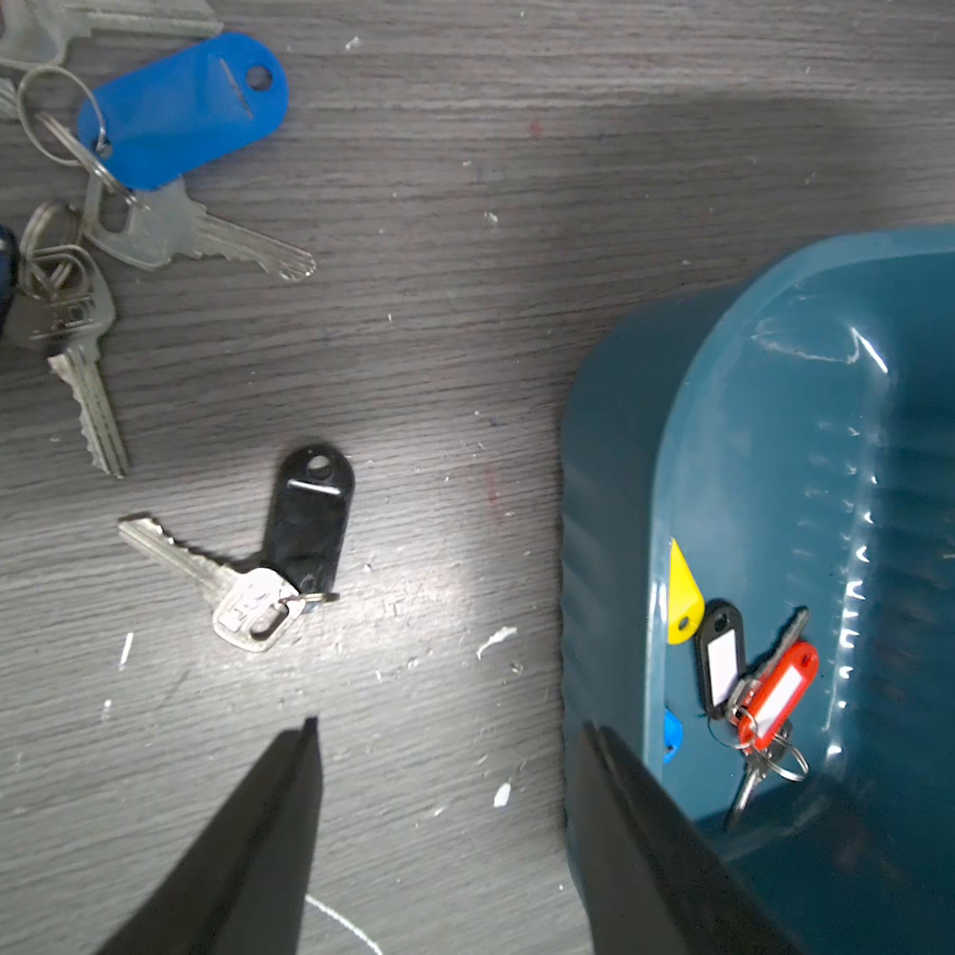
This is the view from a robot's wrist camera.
> depth of the blue tag at pixel (202, 101)
A) 260 mm
B) 125 mm
B
> depth of the red-tagged key at pixel (769, 704)
A) 77 mm
B) 217 mm
C) 130 mm
D) 46 mm
B
> depth of the yellow tag at pixel (685, 602)
A) 104 mm
B) 196 mm
C) 366 mm
B
